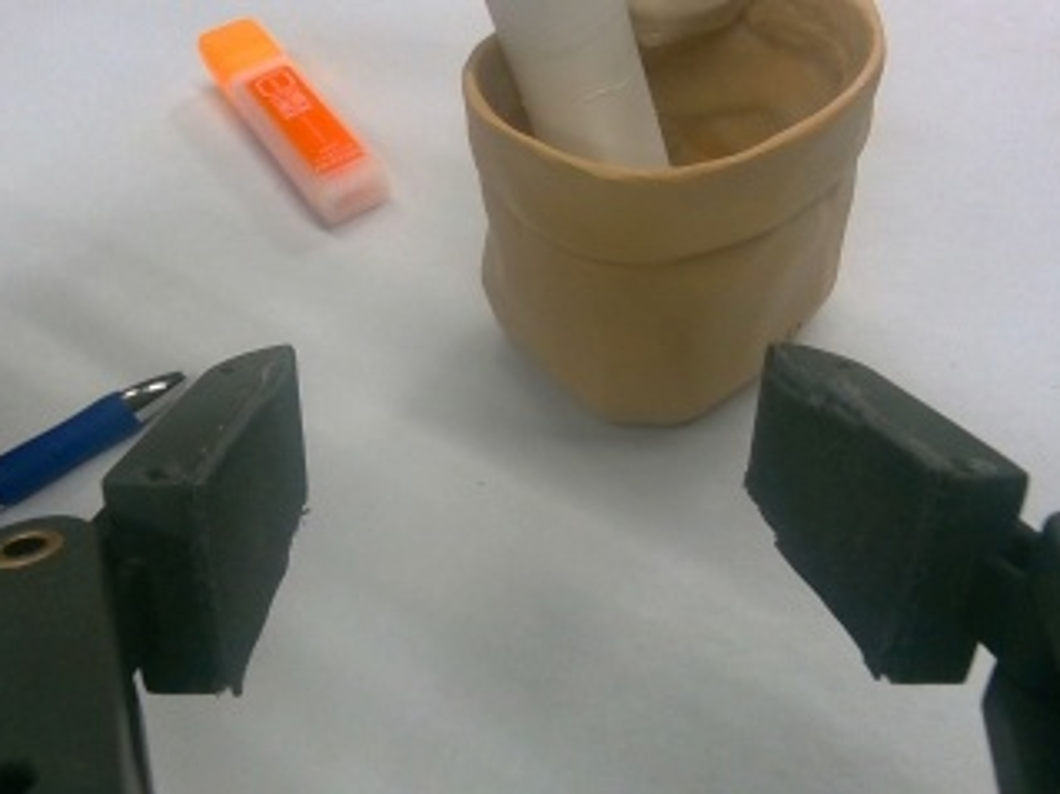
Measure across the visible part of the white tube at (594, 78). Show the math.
Real span ≈ 2.3 cm
Edge pixels: (522, 98), (641, 66)
Apparent span = √((641 − 522)² + (98 − 66)²) = 123 px
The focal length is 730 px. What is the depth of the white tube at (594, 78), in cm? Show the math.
Depth = focal length × real span ÷ apparent span = 730 × 2.3 ÷ 123 = 13.7 cm
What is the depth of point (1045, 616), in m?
0.063
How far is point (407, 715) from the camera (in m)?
0.143
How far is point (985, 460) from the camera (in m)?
0.071
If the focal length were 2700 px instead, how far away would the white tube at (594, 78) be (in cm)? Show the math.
Depth = focal length × real span ÷ apparent span = 2700 × 2.3 ÷ 123 = 50.5 cm
